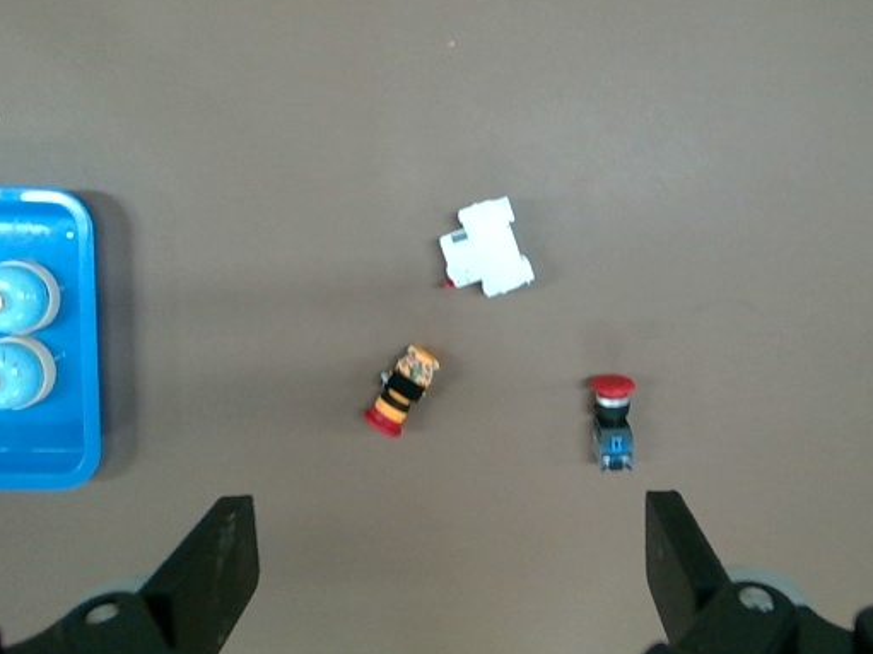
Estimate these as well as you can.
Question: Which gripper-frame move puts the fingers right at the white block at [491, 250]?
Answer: Right: 0.5 in, up: 1.0 in, forward: 15.7 in.

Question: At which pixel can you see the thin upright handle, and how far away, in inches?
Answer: Can't see any thin upright handle.

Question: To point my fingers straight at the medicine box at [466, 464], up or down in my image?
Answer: Not found.

